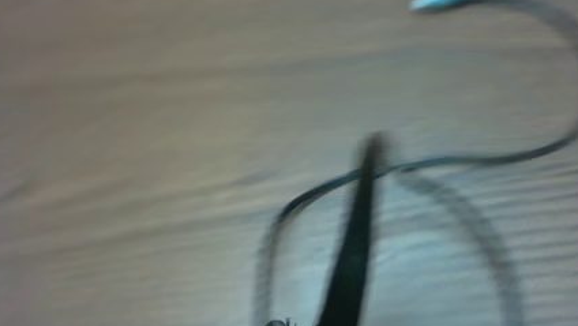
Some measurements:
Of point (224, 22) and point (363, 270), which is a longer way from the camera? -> point (224, 22)
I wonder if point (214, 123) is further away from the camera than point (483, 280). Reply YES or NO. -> YES.
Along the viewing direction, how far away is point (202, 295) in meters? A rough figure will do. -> 0.30
